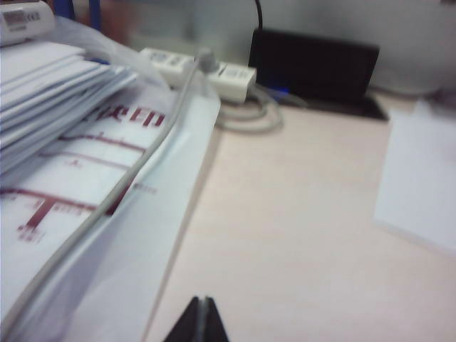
Q: Quick sanity check: is the power strip at (232, 83) closer than 20 cm to the end effector tips? (yes/no)
A: No
